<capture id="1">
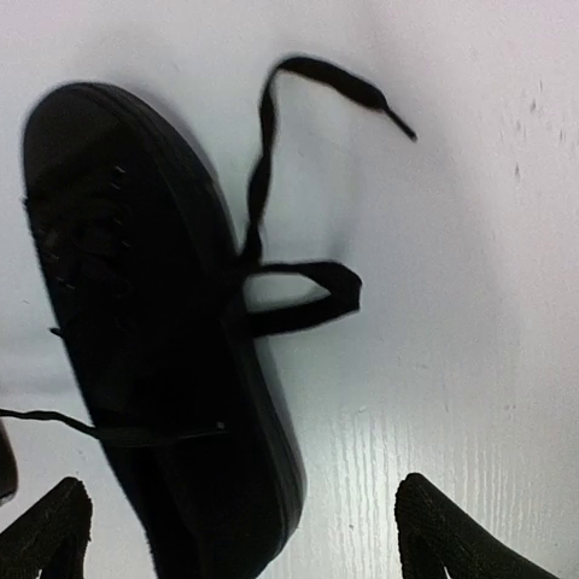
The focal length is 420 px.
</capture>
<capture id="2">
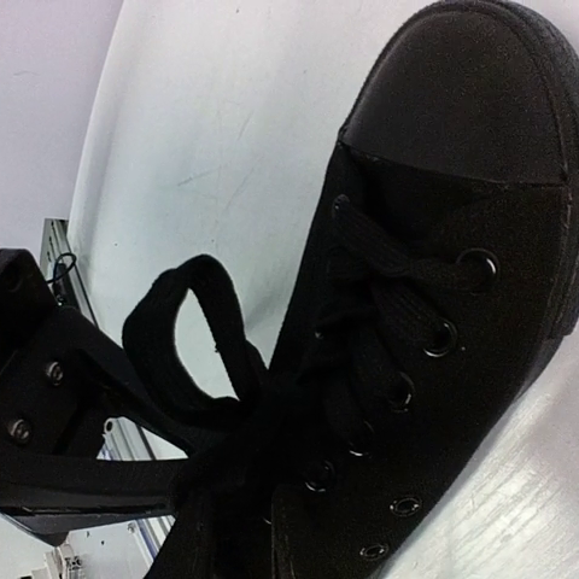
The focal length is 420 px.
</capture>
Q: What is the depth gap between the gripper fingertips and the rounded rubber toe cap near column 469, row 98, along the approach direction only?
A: Around 27 mm to go.
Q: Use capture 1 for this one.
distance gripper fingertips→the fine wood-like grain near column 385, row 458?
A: Looks like 97 mm.
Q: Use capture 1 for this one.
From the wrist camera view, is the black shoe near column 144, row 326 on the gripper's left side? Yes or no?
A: yes
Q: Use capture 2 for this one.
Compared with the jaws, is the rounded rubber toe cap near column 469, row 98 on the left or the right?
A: My answer: right.
